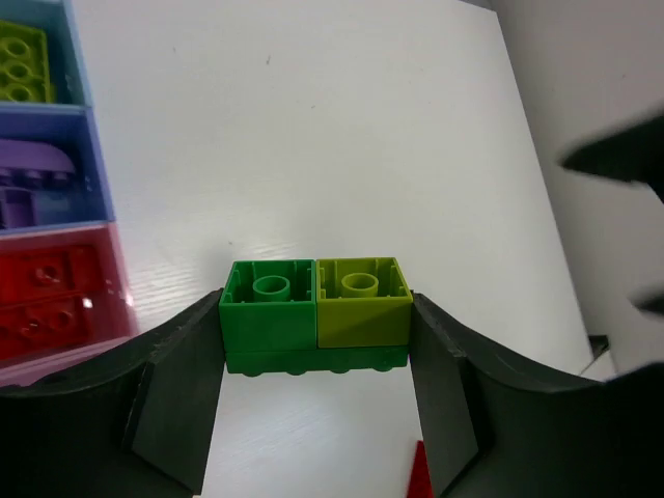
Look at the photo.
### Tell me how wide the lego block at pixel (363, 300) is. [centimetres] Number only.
3.1

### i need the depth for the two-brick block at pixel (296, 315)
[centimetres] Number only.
13.2

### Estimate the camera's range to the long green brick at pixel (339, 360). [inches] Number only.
5.6

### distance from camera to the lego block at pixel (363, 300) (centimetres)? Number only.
13.2

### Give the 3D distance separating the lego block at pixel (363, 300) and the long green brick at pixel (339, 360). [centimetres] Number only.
2.5

